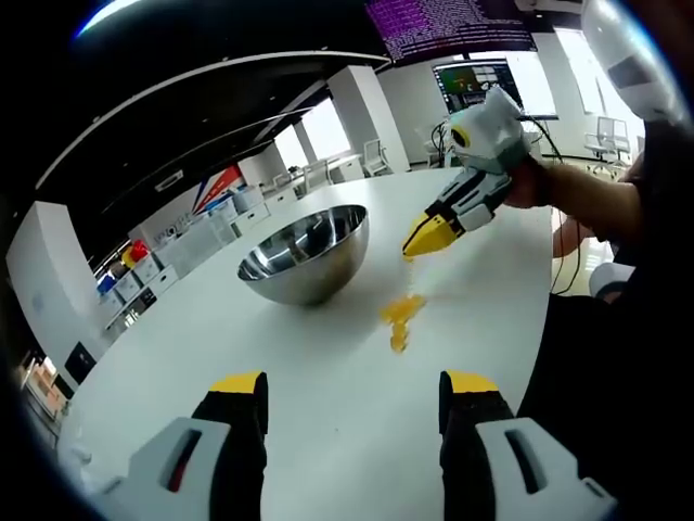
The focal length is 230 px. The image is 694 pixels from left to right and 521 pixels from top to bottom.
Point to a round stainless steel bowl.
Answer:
(308, 254)

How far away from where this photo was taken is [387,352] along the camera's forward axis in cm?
21.2

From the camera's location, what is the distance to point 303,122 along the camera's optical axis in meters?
5.184

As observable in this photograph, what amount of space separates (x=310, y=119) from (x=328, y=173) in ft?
11.513

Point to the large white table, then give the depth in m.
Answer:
(326,380), 0.206 m

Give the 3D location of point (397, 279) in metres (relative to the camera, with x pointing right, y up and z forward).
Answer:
(0.058, -0.019, 0.307)

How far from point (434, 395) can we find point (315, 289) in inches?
6.78

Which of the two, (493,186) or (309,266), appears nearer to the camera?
(493,186)

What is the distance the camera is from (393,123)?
3831mm

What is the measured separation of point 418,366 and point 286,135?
689.2cm

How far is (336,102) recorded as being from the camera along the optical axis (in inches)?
147.63

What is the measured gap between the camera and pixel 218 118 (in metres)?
3.252

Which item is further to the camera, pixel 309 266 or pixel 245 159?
pixel 245 159

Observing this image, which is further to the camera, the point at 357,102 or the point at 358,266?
the point at 357,102

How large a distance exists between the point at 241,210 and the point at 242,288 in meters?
2.176

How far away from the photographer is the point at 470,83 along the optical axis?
556 millimetres

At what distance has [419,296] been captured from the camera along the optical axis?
262 mm

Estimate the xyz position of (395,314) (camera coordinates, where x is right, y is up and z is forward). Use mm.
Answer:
(46, -55, 253)

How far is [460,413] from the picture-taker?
0.226ft
